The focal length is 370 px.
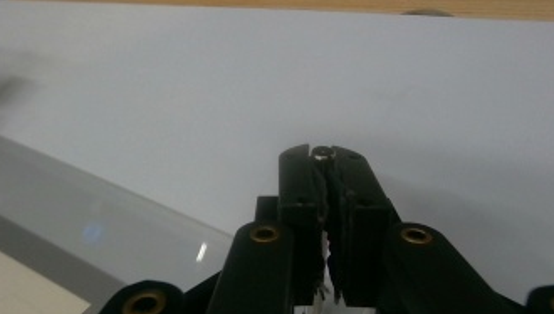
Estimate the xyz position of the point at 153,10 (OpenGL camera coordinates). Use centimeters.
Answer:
(-10.2, 12.1, -30.5)

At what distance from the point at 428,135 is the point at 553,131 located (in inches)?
1.83

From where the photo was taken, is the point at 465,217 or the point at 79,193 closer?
the point at 465,217

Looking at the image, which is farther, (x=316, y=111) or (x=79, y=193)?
(x=79, y=193)

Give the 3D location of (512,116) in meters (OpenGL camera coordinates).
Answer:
(0.100, 0.017, -0.152)

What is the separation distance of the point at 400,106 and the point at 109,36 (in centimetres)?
25.0

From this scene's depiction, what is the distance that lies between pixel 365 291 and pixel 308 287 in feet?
0.042

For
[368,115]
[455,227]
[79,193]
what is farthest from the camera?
[79,193]

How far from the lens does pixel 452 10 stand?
22.6 cm

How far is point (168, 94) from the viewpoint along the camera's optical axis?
235 millimetres

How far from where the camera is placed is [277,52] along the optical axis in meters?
0.224

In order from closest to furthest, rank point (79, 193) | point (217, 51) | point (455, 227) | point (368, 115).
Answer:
point (455, 227), point (368, 115), point (79, 193), point (217, 51)

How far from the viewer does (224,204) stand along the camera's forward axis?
0.174 m

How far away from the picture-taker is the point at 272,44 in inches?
9.06

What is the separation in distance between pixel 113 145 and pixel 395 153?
16.5 cm

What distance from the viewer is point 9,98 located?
301mm

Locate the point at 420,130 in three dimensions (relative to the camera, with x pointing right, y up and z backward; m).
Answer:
(0.064, 0.012, -0.162)

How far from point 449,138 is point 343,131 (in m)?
0.047

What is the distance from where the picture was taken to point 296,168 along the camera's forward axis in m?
0.097

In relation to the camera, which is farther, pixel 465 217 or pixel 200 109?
pixel 200 109

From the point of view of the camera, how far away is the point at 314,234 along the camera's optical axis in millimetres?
81

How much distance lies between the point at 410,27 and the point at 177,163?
14.8 centimetres

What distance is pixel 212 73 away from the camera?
23.3 centimetres
